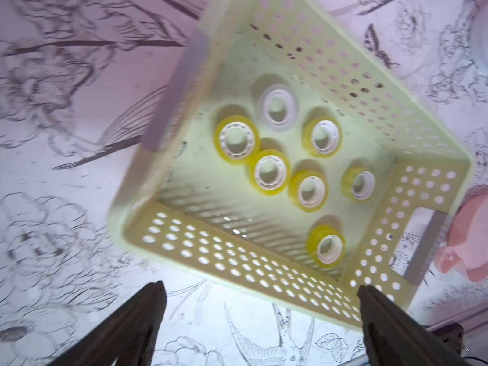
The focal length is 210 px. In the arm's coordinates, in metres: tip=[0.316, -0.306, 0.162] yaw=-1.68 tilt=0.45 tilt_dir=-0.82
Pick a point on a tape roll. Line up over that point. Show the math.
Tape roll: pixel (237, 140)
Going straight down, the gripper lands at: (225, 210)
Offset right in the picture ≈ 0.015 m
Offset up in the picture ≈ 0.074 m
Picture right, in the arm's axes = (cos(yaw), sin(yaw)) = (cos(-1.68), sin(-1.68)) = (-0.109, -0.994)
Picture up, in the arm's axes = (-sin(yaw), cos(yaw)) = (0.994, -0.109)
Move = offset right * picture right + offset up * picture up = 0.015 * (-0.109, -0.994) + 0.074 * (0.994, -0.109) = (0.072, -0.023) m
Goal = tip + move = (0.316, -0.306) + (0.072, -0.023) = (0.388, -0.329) m
Length of the move = sqrt(0.072^2 + (-0.023)^2) = 0.076 m
Lined up before the move (within 0.02 m)? 0.076 >= 0.02, so no
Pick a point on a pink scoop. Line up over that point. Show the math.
Pink scoop: pixel (467, 253)
Going straight down, the gripper lands at: (225, 210)
Offset right in the picture ≈ 0.403 m
Offset up in the picture ≈ -0.101 m
Picture right, in the arm's axes = (cos(yaw), sin(yaw)) = (cos(-1.68), sin(-1.68)) = (-0.109, -0.994)
Picture up, in the arm's axes = (-sin(yaw), cos(yaw)) = (0.994, -0.109)
Move = offset right * picture right + offset up * picture up = 0.403 * (-0.109, -0.994) + (-0.101) * (0.994, -0.109) = (-0.144, -0.390) m
Goal = tip + move = (0.316, -0.306) + (-0.144, -0.390) = (0.172, -0.696) m
Length of the move = sqrt((-0.144)^2 + (-0.390)^2) = 0.416 m
Lined up before the move (within 0.02 m)? 0.416 >= 0.02, so no
